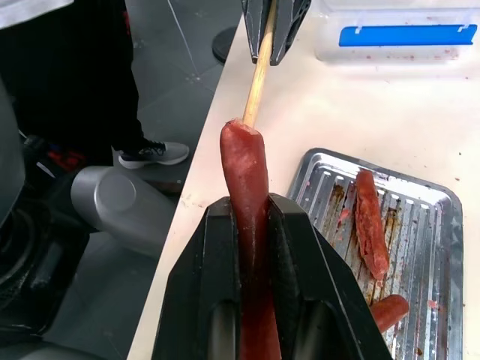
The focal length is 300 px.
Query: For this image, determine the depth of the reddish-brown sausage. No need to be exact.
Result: ~3 inches.
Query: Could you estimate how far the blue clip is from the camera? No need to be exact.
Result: ~13 inches.
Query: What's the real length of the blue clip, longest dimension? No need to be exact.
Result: ~6 inches.
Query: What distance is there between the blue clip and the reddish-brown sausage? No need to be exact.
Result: ~14 inches.
